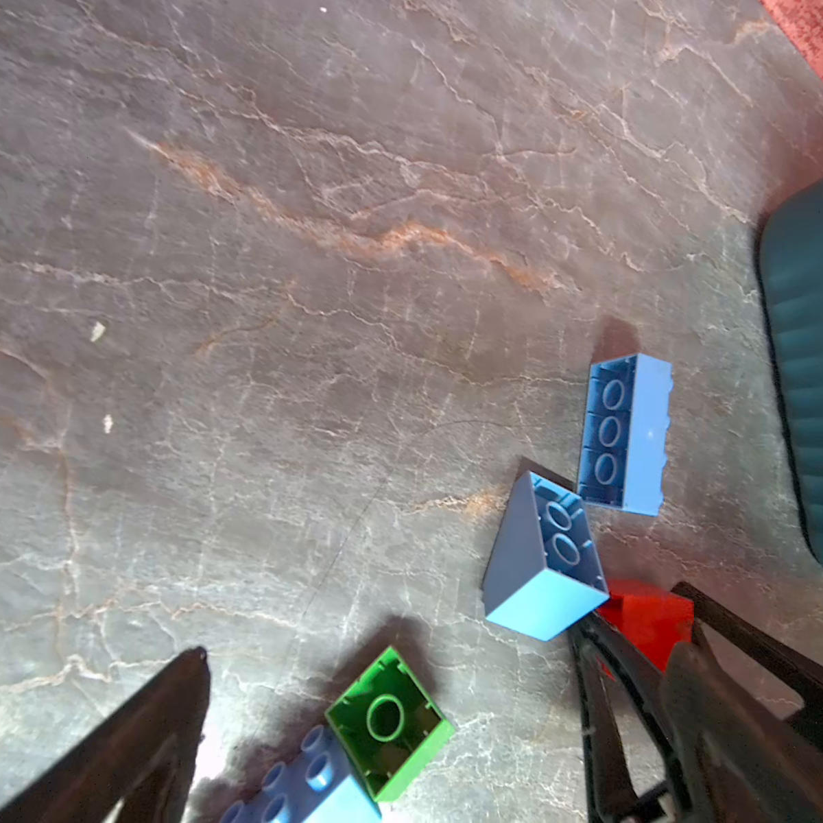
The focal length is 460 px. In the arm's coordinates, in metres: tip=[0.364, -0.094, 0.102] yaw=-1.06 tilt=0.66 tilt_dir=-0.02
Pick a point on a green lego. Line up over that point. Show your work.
Green lego: pixel (389, 719)
Where the gripper would land: (345, 571)
Gap right in the picture ≈ 0.013 m
Gap up in the picture ≈ -0.045 m
Picture right, in the arm's axes = (cos(yaw), sin(yaw)) = (cos(-1.06), sin(-1.06)) = (0.489, -0.872)
Picture up, in the arm's axes = (-sin(yaw), cos(yaw)) = (0.872, 0.489)
Move = gap right * picture right + gap up * picture up = 0.013 * (0.489, -0.872) + (-0.045) * (0.872, 0.489) = (-0.033, -0.033) m
Goal = tip + move = (0.364, -0.094) + (-0.033, -0.033) = (0.331, -0.127) m
Length of the move = sqrt((-0.033)^2 + (-0.033)^2) = 0.047 m
Lined up before moving (within 0.02 m)? 0.047 >= 0.02, so no
